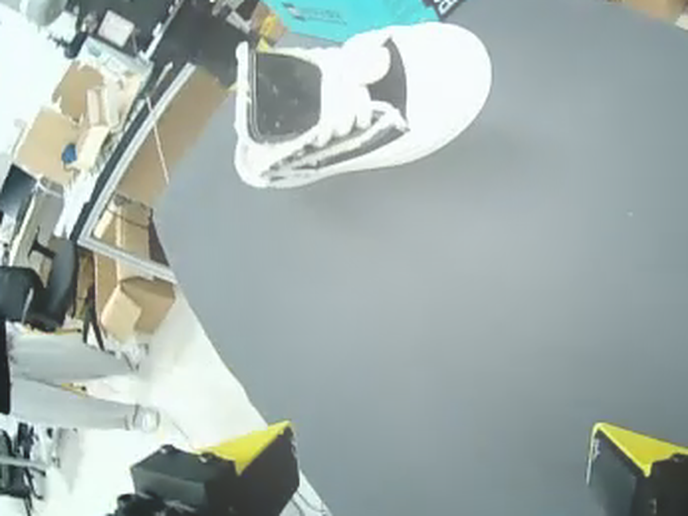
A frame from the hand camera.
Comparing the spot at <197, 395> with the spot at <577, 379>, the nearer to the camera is the spot at <577, 379>.
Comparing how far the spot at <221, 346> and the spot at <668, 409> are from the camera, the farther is the spot at <221, 346>.
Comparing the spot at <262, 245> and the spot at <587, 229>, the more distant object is the spot at <262, 245>.
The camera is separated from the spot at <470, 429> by 13.0 inches.
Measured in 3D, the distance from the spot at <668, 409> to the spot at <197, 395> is 69.3 inches.
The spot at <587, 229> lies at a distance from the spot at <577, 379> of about 5.4 inches.
